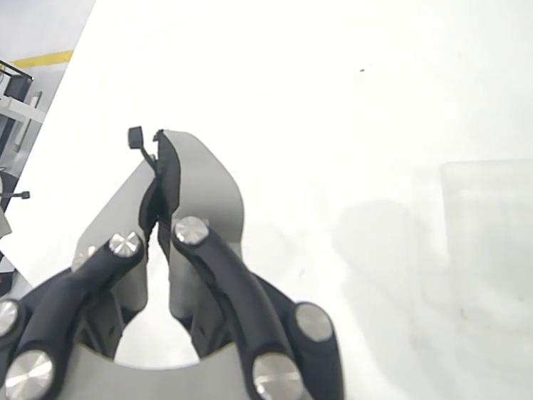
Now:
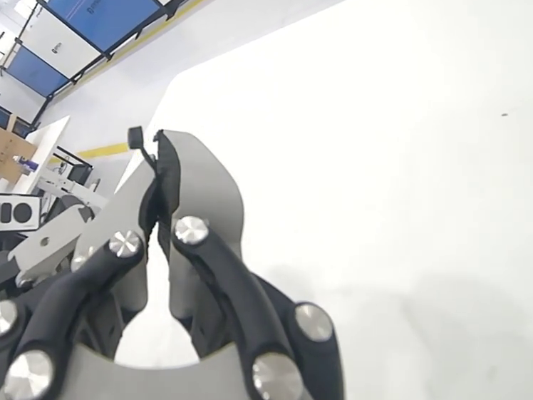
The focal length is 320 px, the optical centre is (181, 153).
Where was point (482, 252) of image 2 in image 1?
[320, 188]
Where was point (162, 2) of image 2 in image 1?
out of view
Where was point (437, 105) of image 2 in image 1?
[321, 56]
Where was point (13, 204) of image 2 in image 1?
out of view
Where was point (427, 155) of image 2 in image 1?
[304, 104]
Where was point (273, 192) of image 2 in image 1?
[184, 127]
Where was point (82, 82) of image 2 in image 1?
out of view
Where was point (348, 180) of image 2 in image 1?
[244, 121]
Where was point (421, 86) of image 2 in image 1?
[314, 35]
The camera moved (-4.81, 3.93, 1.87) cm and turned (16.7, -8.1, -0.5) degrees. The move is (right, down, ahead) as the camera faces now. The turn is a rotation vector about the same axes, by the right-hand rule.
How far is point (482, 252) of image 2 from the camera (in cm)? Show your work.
Match in image 1: (320, 188)
Lens distortion: small
Corrected for the turn = (320, 188) rotated by (-16.7, 8.1, 0.5) degrees = (392, 298)
Parallax in x = 392 - 482 = -90 px
Pixels from centre = 392 - 181 = 211 px
Depth = (focal length · move right - pixels from centre · move ahead) / parallax = (320 · (-4.81) - 211 · 1.87) / (-90) = (-1539.2 - 394.57) / (-90) = -1933.77 / (-90) = 21.5 cm
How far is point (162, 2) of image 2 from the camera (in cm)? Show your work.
Match in image 1: out of view, so can't triangulate
Depth by eye ≈ 348.2 cm
